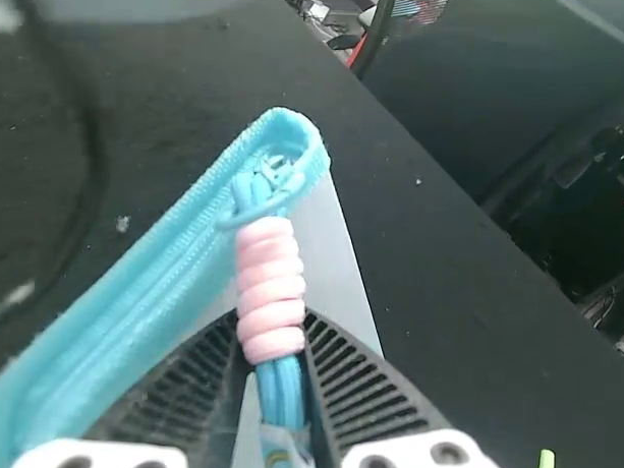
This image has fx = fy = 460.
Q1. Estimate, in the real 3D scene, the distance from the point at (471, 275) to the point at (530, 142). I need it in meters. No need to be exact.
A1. Somewhere around 0.39 meters.

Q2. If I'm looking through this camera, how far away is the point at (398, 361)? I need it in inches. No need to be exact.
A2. Approximately 14 inches.

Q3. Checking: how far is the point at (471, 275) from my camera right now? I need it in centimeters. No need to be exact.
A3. About 43 centimeters from the camera.

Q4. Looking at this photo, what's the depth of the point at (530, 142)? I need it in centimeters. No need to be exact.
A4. Roughly 72 centimeters from the viewpoint.

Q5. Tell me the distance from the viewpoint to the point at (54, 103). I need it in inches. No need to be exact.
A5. It's 15 inches away.

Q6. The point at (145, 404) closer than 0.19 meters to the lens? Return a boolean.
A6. true

